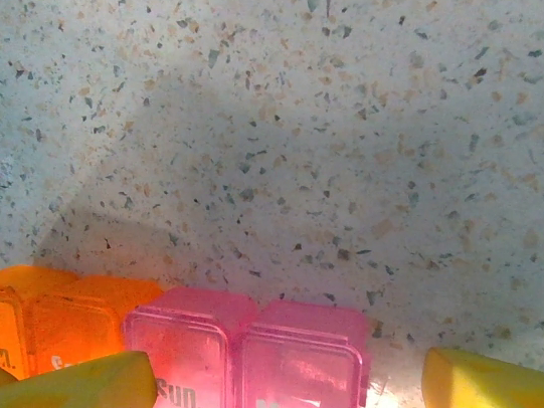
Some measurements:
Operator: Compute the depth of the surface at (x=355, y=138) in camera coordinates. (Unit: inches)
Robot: About 3.7 inches.
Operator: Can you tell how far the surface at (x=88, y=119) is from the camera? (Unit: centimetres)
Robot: About 11.5 centimetres.
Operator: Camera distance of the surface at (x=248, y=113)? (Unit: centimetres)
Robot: About 10.1 centimetres.
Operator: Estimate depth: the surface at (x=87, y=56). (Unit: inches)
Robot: About 4.4 inches.
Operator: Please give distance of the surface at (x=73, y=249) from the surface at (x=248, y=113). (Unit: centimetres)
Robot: About 7.1 centimetres.
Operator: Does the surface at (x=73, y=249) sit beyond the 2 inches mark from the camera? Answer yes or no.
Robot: Yes.
